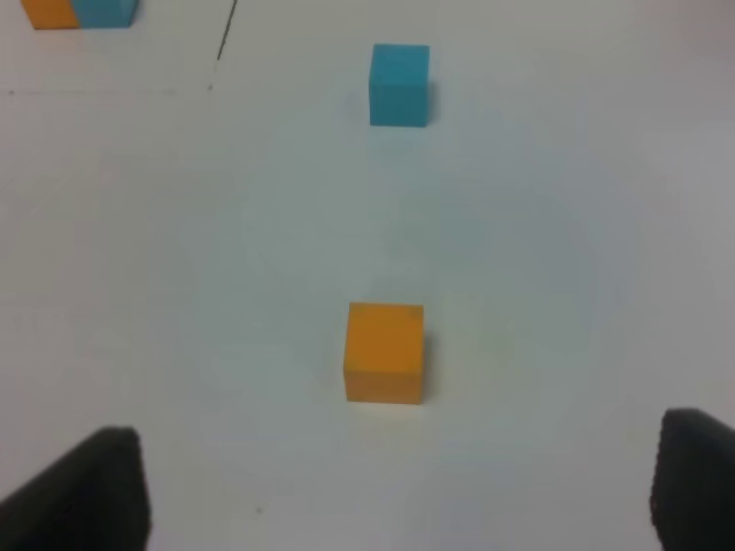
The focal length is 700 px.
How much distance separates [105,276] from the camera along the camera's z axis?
1.427 feet

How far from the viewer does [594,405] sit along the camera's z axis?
0.380m

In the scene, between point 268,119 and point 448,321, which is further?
point 268,119

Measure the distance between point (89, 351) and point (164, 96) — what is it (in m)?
0.220

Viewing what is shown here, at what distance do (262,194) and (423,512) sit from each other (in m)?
0.235

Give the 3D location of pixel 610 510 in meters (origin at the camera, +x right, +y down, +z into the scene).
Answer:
(0.118, 0.115, 0.347)

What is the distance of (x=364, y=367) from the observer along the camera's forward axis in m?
0.353

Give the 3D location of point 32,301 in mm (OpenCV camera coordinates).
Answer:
(-203, 15, 425)

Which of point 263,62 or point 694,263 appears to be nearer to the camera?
point 694,263

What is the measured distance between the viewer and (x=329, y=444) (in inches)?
14.52

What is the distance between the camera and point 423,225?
456mm

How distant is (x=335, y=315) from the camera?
0.416 m

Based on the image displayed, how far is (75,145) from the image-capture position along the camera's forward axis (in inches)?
19.78

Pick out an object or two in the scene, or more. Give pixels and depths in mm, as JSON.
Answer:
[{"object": "blue cube", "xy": [401, 84], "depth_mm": 481}, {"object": "orange cube", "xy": [385, 352], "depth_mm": 357}]

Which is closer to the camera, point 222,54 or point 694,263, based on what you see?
point 694,263

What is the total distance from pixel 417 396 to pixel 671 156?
261mm

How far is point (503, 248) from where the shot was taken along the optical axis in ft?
1.455

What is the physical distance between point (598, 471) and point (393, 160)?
245 millimetres
